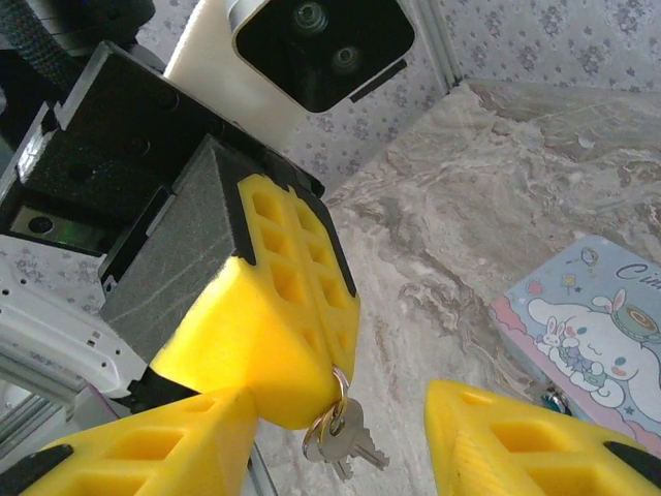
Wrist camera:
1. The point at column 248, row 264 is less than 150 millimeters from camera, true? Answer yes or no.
Yes
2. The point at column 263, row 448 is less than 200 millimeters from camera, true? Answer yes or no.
No
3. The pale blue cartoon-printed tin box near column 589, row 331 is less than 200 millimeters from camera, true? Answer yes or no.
No
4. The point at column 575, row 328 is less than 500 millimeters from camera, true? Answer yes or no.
Yes
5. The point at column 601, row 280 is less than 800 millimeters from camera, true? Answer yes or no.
Yes
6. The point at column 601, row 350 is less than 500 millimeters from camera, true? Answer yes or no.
Yes
